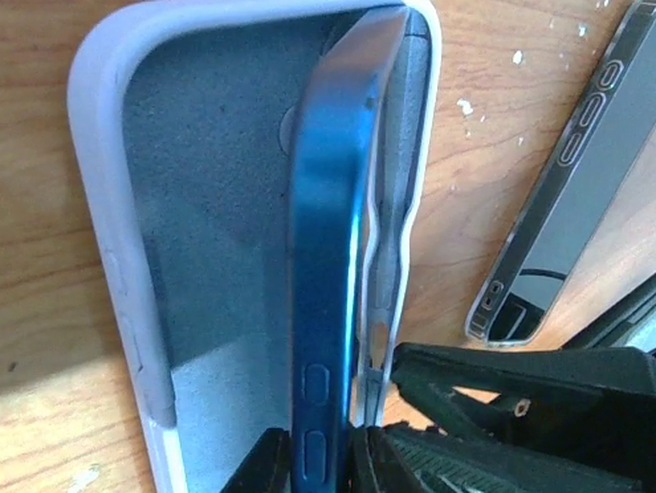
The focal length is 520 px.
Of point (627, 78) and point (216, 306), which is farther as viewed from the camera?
point (627, 78)

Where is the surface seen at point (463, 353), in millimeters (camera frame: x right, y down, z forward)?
(41, 32, 156)

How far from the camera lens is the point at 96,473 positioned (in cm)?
10.7

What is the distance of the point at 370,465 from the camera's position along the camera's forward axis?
0.07 m

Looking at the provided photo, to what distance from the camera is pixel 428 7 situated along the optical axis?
0.11 metres

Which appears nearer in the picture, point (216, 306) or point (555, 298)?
point (216, 306)

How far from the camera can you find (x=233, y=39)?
83 millimetres

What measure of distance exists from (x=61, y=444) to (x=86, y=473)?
0.01 meters

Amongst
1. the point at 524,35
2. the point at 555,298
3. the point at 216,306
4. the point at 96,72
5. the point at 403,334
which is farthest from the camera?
the point at 555,298

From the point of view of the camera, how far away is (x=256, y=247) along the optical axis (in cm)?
10.5

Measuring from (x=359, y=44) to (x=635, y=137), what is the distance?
0.690ft

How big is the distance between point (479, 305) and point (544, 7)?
0.11 m

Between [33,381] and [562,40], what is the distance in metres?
0.18

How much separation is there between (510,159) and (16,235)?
0.515ft

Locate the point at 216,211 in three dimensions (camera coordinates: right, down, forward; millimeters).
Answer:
(-20, -6, 95)

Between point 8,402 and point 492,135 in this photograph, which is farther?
point 492,135

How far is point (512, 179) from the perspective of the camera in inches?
7.52

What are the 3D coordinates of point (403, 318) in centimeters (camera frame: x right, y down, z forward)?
(2.6, 2.5, 17.7)

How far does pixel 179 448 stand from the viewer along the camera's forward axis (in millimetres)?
111

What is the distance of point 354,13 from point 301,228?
0.06 m

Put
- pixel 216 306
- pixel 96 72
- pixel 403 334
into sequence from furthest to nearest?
pixel 403 334
pixel 216 306
pixel 96 72

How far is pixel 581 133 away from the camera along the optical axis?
199 millimetres

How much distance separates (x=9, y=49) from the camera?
0.217ft
